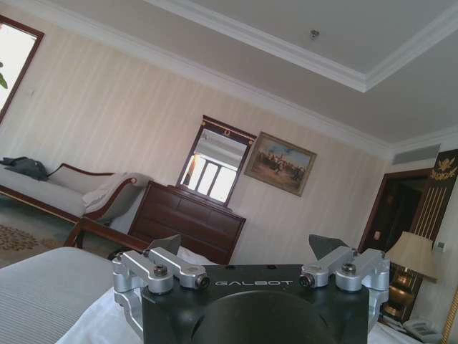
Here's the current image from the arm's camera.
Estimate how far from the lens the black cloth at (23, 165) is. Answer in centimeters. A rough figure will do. 320 centimeters
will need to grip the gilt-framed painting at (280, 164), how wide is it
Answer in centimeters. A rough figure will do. 81 centimeters
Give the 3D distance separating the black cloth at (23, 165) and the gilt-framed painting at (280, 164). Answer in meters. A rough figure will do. 3.08 meters
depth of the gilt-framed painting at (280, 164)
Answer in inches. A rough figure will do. 147 inches
